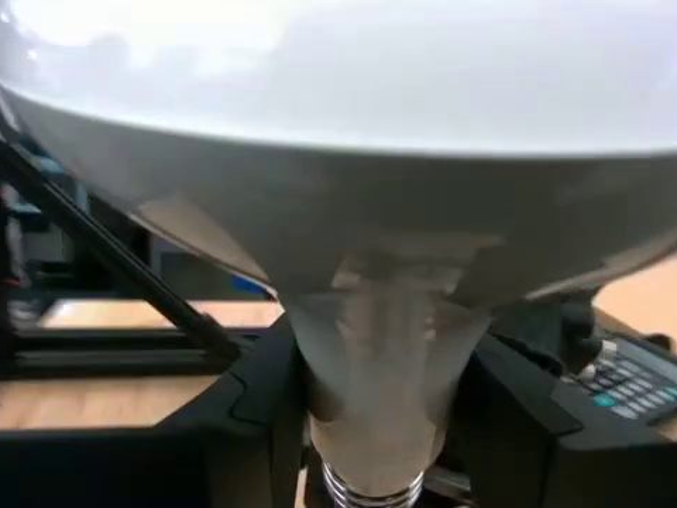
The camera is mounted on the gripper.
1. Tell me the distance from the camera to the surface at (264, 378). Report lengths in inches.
2.8 inches
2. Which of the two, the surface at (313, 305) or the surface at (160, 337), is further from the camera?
the surface at (160, 337)
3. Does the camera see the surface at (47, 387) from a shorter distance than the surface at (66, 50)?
nope
